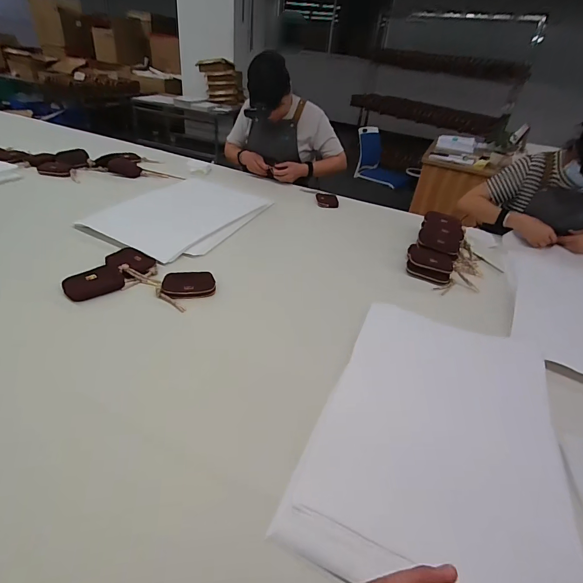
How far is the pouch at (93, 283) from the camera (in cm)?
77.8
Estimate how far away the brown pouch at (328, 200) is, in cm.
140.4
